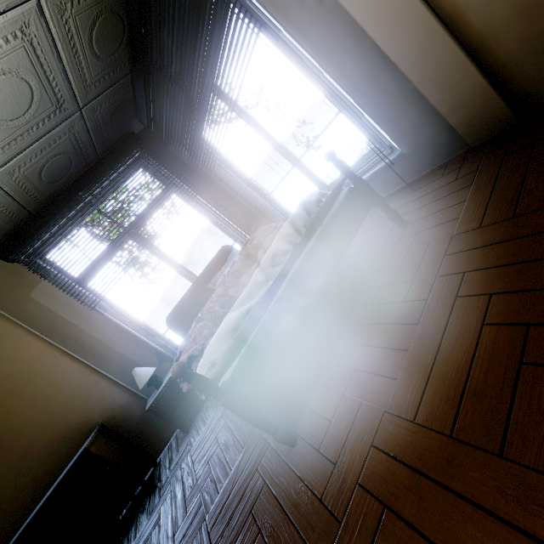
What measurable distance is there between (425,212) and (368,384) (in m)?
1.27

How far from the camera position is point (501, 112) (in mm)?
1679

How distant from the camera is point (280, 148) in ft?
9.74

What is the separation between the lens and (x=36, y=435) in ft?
9.45

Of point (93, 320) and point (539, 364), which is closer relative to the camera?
point (539, 364)

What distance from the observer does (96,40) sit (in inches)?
89.8

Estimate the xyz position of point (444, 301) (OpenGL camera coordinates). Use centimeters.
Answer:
(80, -13, -125)

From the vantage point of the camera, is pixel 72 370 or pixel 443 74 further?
pixel 72 370

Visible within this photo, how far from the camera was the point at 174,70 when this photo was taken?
8.48 ft

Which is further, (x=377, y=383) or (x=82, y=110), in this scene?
(x=82, y=110)

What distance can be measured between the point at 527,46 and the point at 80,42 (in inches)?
120

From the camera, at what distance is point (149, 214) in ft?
11.3

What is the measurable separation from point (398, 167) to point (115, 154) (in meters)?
3.29

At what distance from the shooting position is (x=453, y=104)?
1778 millimetres

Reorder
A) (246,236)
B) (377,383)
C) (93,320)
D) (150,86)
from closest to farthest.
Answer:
(377,383)
(150,86)
(93,320)
(246,236)

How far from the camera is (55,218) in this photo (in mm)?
3090

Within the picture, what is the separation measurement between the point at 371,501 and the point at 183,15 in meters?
3.20

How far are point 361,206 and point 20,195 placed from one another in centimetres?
326

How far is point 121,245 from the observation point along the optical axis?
3.53m

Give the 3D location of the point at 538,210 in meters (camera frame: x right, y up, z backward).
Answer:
(1.13, 0.26, -1.16)

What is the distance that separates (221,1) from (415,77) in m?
1.38

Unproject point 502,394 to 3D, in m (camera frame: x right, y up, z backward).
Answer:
(0.71, -0.38, -0.84)

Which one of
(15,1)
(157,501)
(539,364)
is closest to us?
(539,364)
